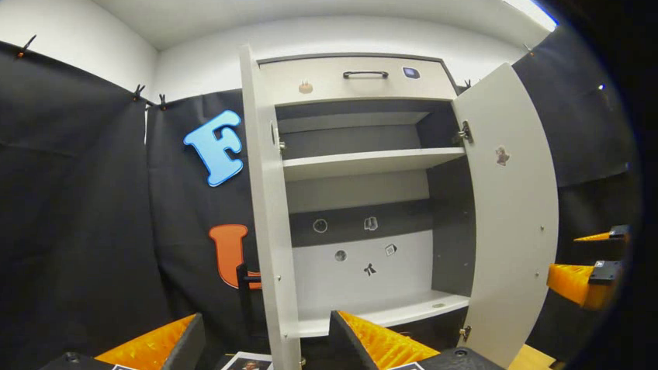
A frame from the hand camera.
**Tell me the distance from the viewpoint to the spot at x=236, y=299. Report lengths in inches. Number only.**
31.7

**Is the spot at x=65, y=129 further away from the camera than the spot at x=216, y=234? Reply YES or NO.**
NO.

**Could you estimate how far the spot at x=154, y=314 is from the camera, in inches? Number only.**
24.1

